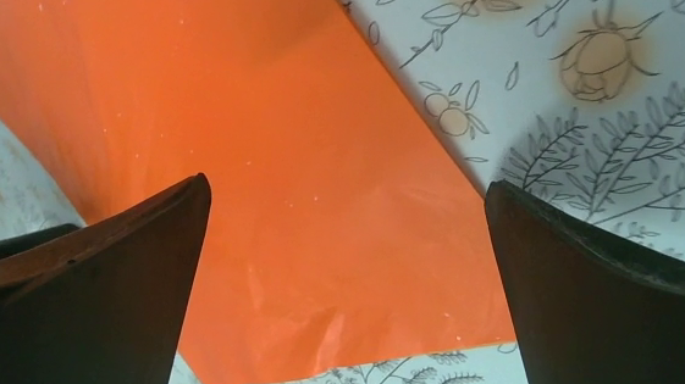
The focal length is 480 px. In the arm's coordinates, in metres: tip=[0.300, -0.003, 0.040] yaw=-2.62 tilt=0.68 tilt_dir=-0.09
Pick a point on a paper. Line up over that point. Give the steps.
Paper: pixel (142, 81)
Going straight down, the gripper lands at: (389, 151)
Error right in the picture ~ -0.136 m
Error up in the picture ~ -0.004 m
Picture right, in the arm's axes = (cos(yaw), sin(yaw)) = (cos(-2.62), sin(-2.62)) = (-0.867, -0.498)
Picture up, in the arm's axes = (-sin(yaw), cos(yaw)) = (0.498, -0.867)
Move = error right * picture right + error up * picture up = -0.136 * (-0.867, -0.498) + (-0.004) * (0.498, -0.867) = (0.116, 0.071) m
Target = tip + move = (0.300, -0.003) + (0.116, 0.071) = (0.416, 0.068) m
Length of the move = sqrt(0.116**2 + 0.071**2) = 0.136 m
Already lined up (within 0.02 m)? 0.136 >= 0.02, so no
